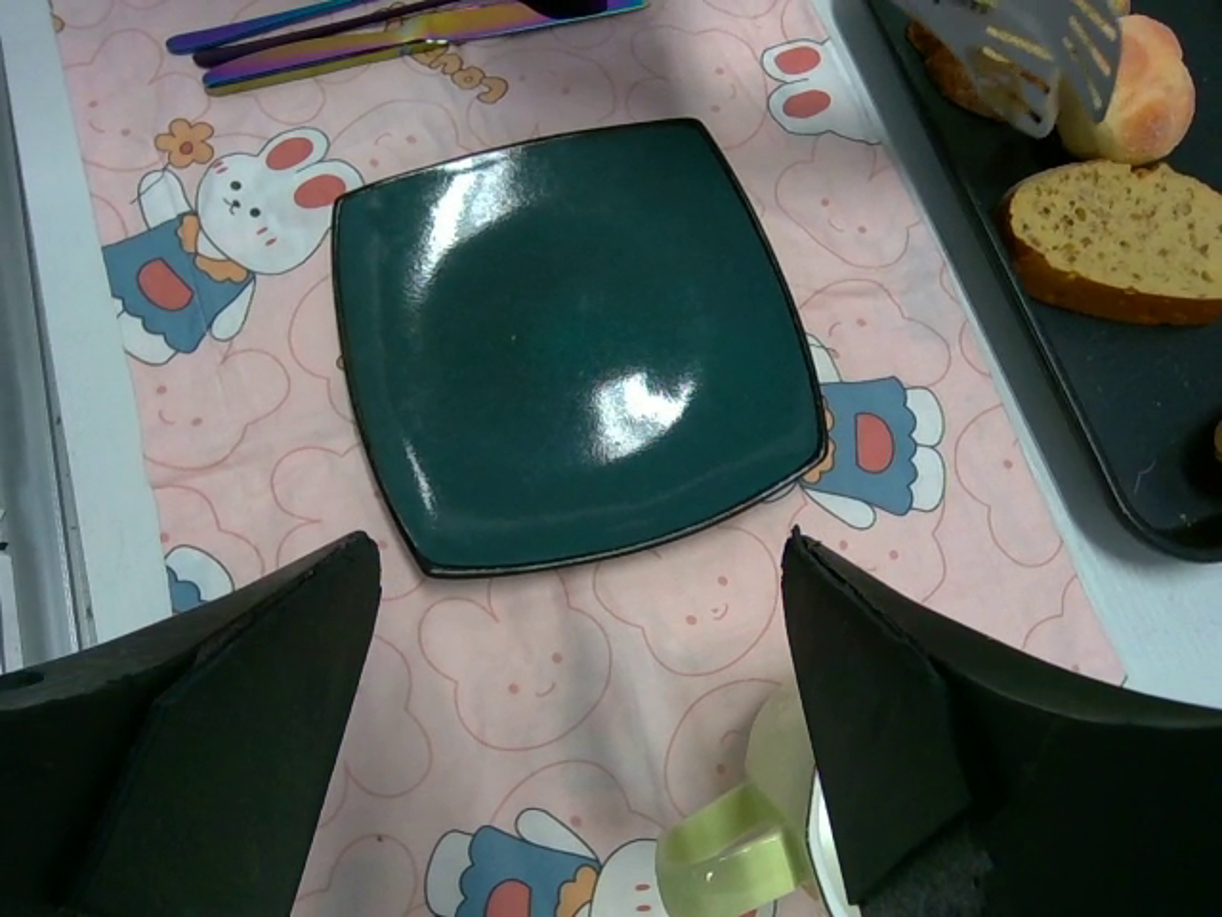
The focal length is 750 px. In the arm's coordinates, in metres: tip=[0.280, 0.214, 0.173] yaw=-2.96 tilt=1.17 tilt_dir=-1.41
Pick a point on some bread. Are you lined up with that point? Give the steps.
Bread: at (1110, 239)
Going straight down, the gripper lands at: (567, 621)
Offset right in the picture ≈ 0.235 m
Offset up in the picture ≈ 0.167 m
Picture right, in the arm's axes = (cos(yaw), sin(yaw)) = (cos(-2.96), sin(-2.96)) = (-0.984, -0.181)
Picture up, in the arm's axes = (-sin(yaw), cos(yaw)) = (0.181, -0.984)
Move = offset right * picture right + offset up * picture up = 0.235 * (-0.984, -0.181) + 0.167 * (0.181, -0.984) = (-0.201, -0.207) m
New position = tip + move = (0.280, 0.214) + (-0.201, -0.207) = (0.079, 0.007) m
Length of the move = sqrt((-0.201)^2 + (-0.207)^2) = 0.289 m
Lined up (within 0.02 m)? 0.289 >= 0.02, so no
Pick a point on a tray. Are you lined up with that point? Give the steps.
Tray: at (1138, 386)
Going straight down, the gripper lands at: (567, 621)
Offset right in the picture ≈ 0.254 m
Offset up in the picture ≈ 0.107 m
Picture right, in the arm's axes = (cos(yaw), sin(yaw)) = (cos(-2.96), sin(-2.96)) = (-0.984, -0.181)
Picture up, in the arm's axes = (-sin(yaw), cos(yaw)) = (0.181, -0.984)
Move = offset right * picture right + offset up * picture up = 0.254 * (-0.984, -0.181) + 0.107 * (0.181, -0.984) = (-0.231, -0.151) m
New position = tip + move = (0.280, 0.214) + (-0.231, -0.151) = (0.049, 0.063) m
Length of the move = sqrt((-0.231)^2 + (-0.151)^2) = 0.276 m
Lined up (within 0.02 m)? 0.276 >= 0.02, so no
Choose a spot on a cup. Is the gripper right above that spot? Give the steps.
Cup: at (757, 845)
Going straight down, the gripper lands at: (567, 621)
Offset right in the picture ≈ 0.048 m
Offset up in the picture ≈ -0.065 m
Picture right, in the arm's axes = (cos(yaw), sin(yaw)) = (cos(-2.96), sin(-2.96)) = (-0.984, -0.181)
Picture up, in the arm's axes = (-sin(yaw), cos(yaw)) = (0.181, -0.984)
Move = offset right * picture right + offset up * picture up = 0.048 * (-0.984, -0.181) + (-0.065) * (0.181, -0.984) = (-0.059, 0.055) m
New position = tip + move = (0.280, 0.214) + (-0.059, 0.055) = (0.221, 0.269) m
Length of the move = sqrt((-0.059)^2 + 0.055^2) = 0.081 m
Lined up (within 0.02 m)? 0.081 >= 0.02, so no
